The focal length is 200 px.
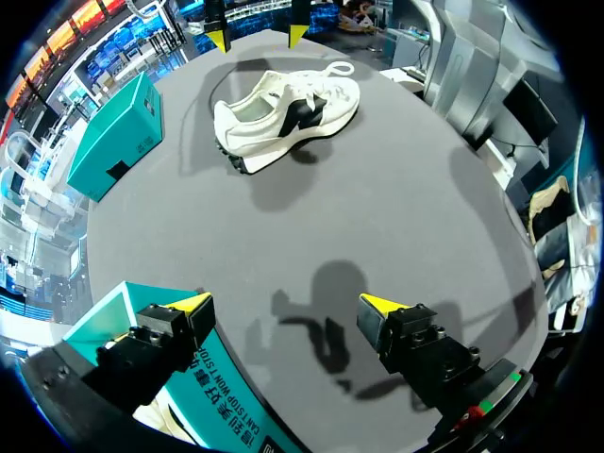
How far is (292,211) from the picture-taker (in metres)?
0.29

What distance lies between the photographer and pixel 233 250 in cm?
28.2

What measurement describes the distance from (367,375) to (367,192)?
0.27 m

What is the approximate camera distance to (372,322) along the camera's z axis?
8.5 cm

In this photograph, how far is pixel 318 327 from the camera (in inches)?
9.24

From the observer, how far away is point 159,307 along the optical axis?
0.228ft

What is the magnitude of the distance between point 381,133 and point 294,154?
17.2 centimetres

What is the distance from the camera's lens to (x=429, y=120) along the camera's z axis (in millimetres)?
328

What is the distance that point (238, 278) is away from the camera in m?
0.27

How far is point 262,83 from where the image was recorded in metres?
0.26

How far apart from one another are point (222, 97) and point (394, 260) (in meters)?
0.54

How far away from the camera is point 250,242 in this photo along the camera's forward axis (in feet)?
0.93

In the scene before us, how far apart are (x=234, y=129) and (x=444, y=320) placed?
0.41 meters

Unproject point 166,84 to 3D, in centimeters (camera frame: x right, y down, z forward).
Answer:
(-55.4, -60.6, 55.5)

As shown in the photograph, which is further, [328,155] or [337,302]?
[328,155]

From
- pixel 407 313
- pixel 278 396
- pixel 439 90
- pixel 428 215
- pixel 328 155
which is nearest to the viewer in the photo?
pixel 407 313

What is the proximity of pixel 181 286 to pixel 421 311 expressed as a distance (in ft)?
1.04

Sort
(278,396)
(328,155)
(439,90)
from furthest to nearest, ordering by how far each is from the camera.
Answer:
1. (439,90)
2. (328,155)
3. (278,396)

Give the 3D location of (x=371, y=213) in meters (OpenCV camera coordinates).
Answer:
(0.110, -0.018, 0.276)

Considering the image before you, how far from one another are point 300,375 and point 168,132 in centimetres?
59.4

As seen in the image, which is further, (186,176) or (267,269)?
(186,176)

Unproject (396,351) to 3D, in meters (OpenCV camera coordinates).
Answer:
(0.040, 0.050, 0.061)
